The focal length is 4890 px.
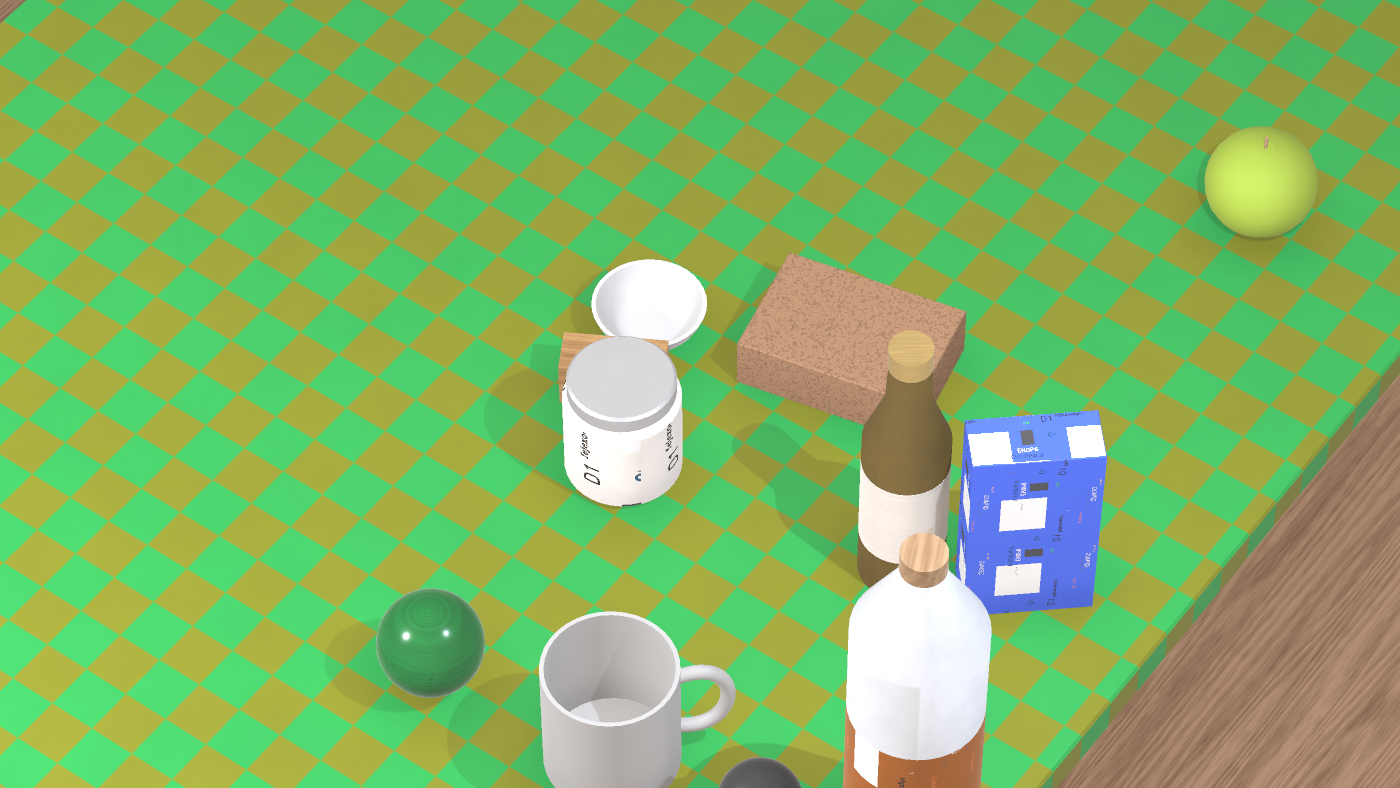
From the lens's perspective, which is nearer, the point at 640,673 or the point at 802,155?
the point at 640,673

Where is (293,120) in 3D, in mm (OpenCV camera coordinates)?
(-298, -201, 3589)

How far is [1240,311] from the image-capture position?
3471mm

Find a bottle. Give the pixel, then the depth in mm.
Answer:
(917, 676), 2977 mm

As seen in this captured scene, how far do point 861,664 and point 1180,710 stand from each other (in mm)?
1167

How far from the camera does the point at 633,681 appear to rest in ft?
10.62

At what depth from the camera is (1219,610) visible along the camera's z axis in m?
4.18

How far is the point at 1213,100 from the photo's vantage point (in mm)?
3598

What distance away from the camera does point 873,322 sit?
3.41 meters

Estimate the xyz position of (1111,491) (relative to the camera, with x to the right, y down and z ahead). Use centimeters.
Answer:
(28.4, 6.7, 336.9)

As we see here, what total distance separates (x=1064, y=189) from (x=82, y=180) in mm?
713

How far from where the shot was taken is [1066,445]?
10.450 ft

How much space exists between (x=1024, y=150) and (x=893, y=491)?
43.7 centimetres

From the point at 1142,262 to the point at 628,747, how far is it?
1.963 feet

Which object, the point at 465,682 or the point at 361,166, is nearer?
the point at 465,682

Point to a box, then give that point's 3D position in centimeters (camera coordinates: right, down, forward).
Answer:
[839,338], at (9.7, -3.9, 340.0)

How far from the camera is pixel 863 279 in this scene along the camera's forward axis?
343.4 cm

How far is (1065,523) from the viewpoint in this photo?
10.601ft
